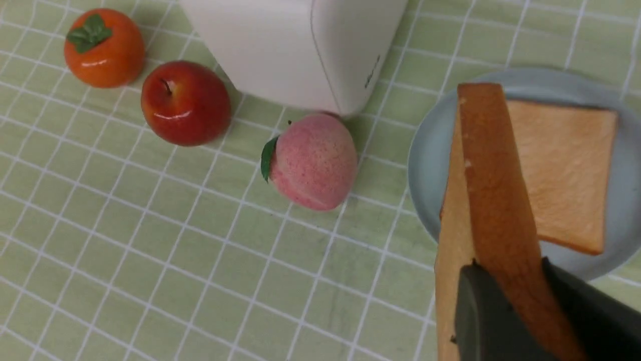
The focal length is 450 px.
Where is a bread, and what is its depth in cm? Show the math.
Location: (564, 134)
Opposite edges: (548, 241), (562, 106)
Apparent size = sqrt((562 - 548)^2 + (241 - 106)^2) = 136 px
True size: about 11.0 cm
Depth = focal length * true size / apparent size = 450 * 11.0 / 136 = 36.4 cm
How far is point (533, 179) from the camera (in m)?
0.342
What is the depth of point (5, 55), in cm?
59.6
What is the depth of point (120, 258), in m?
0.451
